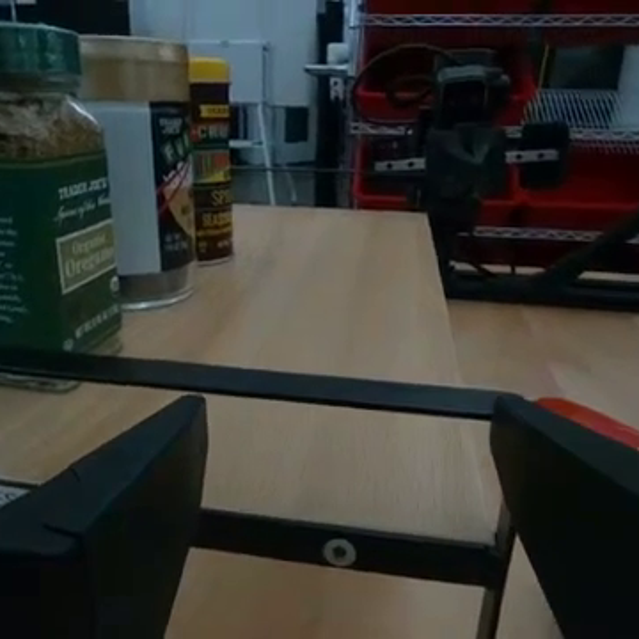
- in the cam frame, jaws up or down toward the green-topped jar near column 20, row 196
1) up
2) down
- 1
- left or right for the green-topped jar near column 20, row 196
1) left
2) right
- 1
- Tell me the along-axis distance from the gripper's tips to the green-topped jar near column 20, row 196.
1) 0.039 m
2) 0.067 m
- 2
